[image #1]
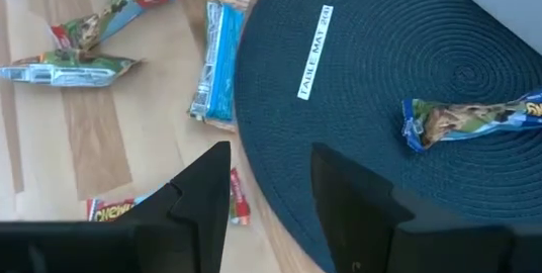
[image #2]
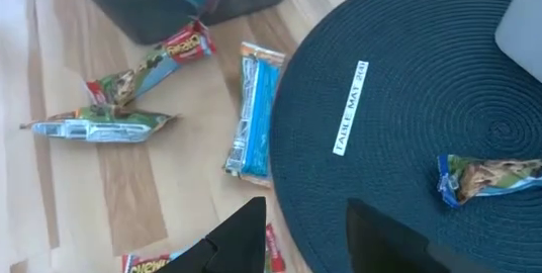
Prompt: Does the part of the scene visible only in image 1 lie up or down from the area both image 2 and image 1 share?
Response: down

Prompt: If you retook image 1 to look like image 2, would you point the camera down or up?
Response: up

